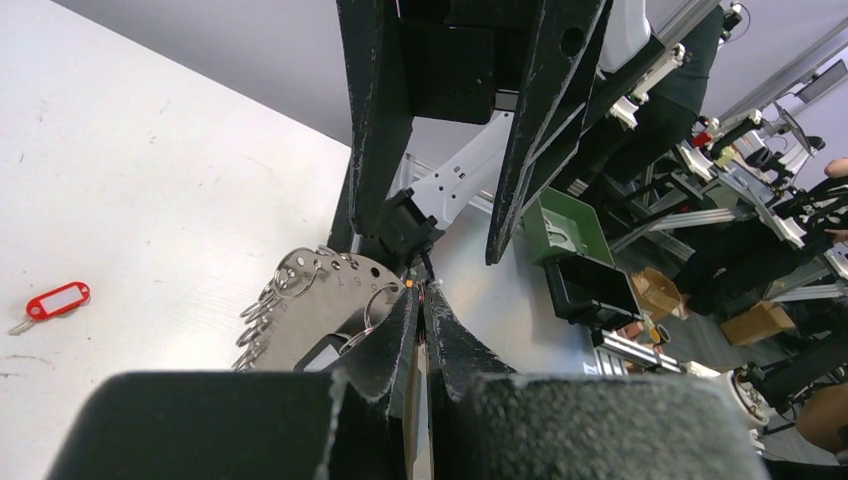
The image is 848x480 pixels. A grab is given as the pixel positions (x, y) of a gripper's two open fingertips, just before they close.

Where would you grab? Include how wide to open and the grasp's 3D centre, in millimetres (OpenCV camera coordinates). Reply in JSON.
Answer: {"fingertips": [[6, 319], [102, 286]], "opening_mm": 74, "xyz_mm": [-350, 54, 404]}

